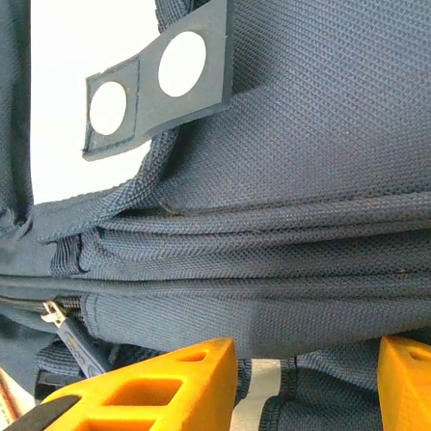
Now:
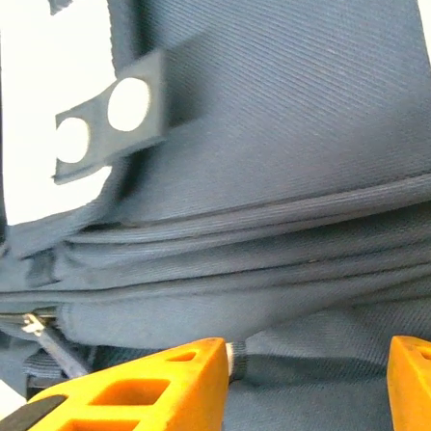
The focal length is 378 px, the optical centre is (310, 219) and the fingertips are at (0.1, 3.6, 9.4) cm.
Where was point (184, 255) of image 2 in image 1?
[235, 252]
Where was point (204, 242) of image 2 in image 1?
[260, 239]
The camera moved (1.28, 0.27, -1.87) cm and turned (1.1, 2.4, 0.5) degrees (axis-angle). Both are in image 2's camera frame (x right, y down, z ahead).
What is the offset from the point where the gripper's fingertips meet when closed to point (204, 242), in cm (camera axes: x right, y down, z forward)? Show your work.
Same point in image 1: (260, 239)
Lens distortion: small
Without the rotation = (260, 239) rotated by (-1.1, -2.4, -0.5) degrees = (244, 247)
Disparity in x = 244 − 204 = 40 px
Pixels from centre = 244 − 310 = -66 px
Depth = (focal length × move right − pixels from centre × move ahead) ÷ disparity = (378 × 1.28 − (-66) × (-1.87)) ÷ 40 = (483.84 − 123.42) ÷ 40 = 360.42 ÷ 40 = 9.0 cm
Right of the camera = (x − centre x) × depth ÷ focal length = (204 − 310) × 9.0 ÷ 378 = -2.5 cm
Down from the camera = (y − centre y) × depth ÷ focal length = (242 − 219) × 9.0 ÷ 378 = 0.5 cm
From the fingertips = (right, down, depth) − fingertips = (-2.5, 0.5, 9.0) − (0.1, 3.6, 9.4) = (-2.6, -3.1, -0.4) cm
Would closing now pinch that exact spot? no
